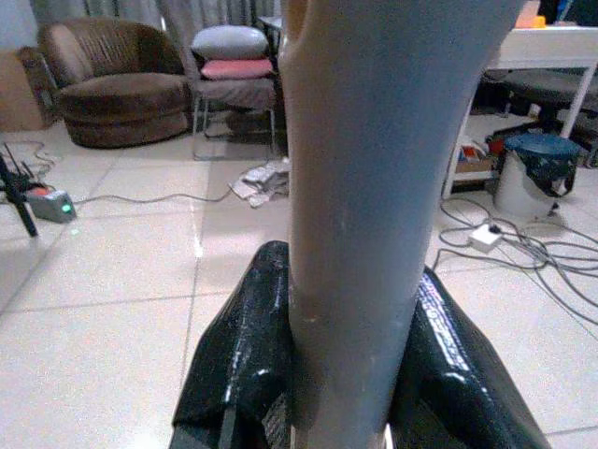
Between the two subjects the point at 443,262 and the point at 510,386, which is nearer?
the point at 510,386

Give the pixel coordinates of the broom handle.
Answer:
(375, 188)

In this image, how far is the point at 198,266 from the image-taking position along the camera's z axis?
117.6 centimetres

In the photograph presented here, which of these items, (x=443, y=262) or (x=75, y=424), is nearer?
(x=75, y=424)

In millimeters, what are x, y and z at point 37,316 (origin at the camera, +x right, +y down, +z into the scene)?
(-690, 237, 991)

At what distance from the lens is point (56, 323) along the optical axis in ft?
3.194

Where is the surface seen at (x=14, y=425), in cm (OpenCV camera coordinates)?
(-57.3, 39.7, 76.1)

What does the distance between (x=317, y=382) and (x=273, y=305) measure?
1.6 cm

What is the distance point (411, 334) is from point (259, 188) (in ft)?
4.953

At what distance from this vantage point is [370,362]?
6.1 centimetres

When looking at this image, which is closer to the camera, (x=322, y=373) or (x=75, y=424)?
(x=322, y=373)

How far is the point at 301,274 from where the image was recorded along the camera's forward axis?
5.9cm

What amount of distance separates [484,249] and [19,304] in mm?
1376

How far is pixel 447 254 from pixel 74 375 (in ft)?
3.503

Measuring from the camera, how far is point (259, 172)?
1.600 meters

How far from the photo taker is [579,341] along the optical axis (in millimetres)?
929

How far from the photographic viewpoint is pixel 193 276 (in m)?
1.137

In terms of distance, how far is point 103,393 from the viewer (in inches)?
32.19
